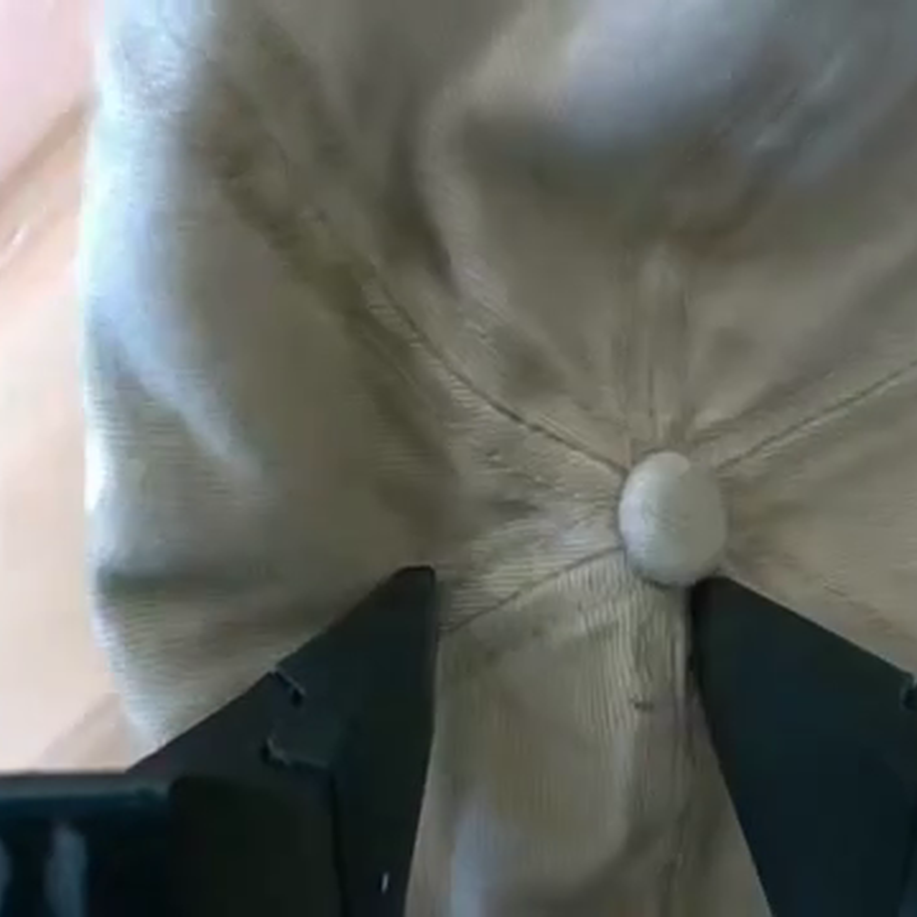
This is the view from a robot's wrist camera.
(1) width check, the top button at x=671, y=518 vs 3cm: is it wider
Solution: No
